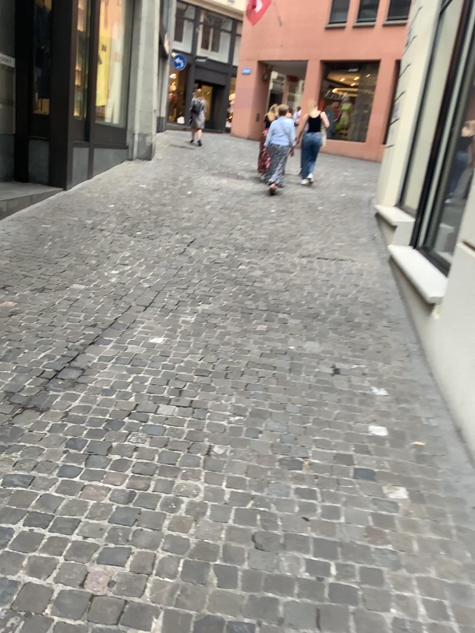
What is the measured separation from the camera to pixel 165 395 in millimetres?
2852

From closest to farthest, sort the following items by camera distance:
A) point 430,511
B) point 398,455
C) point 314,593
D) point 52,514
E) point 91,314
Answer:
point 314,593
point 52,514
point 430,511
point 398,455
point 91,314

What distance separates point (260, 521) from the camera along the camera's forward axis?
198cm

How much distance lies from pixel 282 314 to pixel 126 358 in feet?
4.90

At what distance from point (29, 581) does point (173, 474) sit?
0.71 meters

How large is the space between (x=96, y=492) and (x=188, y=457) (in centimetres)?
45

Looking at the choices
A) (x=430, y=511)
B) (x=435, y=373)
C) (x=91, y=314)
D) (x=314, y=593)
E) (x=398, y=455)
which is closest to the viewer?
(x=314, y=593)

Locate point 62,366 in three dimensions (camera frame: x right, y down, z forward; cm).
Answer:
(-102, 33, 306)

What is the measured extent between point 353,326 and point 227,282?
129 cm

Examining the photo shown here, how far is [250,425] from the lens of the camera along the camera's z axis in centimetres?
265

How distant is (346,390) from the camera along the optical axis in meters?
3.13

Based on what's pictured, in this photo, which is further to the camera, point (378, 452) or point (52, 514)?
point (378, 452)

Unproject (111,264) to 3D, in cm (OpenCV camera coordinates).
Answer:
(-117, -42, 490)

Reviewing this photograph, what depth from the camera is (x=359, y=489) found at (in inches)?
87.4

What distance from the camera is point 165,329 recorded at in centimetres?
377

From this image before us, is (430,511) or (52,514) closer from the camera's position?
(52,514)

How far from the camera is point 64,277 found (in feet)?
14.7

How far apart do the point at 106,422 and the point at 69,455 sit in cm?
30

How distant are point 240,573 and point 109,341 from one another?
206 cm

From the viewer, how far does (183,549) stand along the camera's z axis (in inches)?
71.0

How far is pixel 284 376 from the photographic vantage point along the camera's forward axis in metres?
3.24

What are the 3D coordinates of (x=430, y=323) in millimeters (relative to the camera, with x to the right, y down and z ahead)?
(1368, 101, 3697)

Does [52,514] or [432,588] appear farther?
[52,514]
